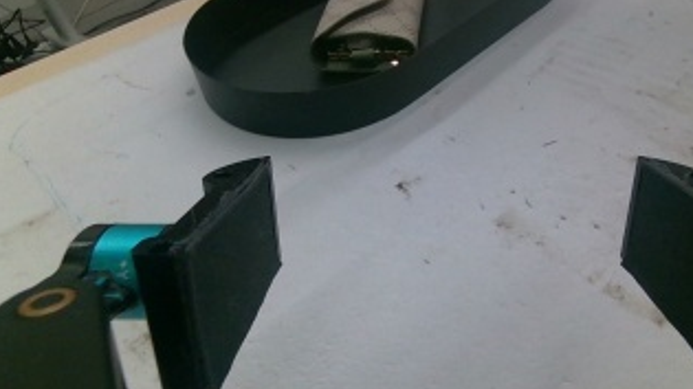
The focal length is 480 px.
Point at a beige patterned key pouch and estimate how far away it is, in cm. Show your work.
Location: (366, 40)
Opposite edges: (326, 10), (420, 24)
Apparent span = sqrt((420 - 326)**2 + (24 - 10)**2) = 95 px
Actual span ~ 5.8 cm
Depth = focal length * actual span / apparent span = 480 * 5.8 / 95 = 29.3 cm
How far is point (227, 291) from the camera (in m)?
0.08
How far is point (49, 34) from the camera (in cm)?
151.1
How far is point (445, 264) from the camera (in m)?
0.19
